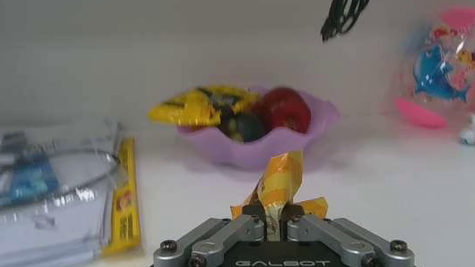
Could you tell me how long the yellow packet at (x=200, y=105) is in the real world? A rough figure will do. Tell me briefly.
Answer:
Maybe 125 mm.
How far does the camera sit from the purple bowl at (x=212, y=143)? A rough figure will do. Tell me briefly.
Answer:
Its depth is about 372 mm.
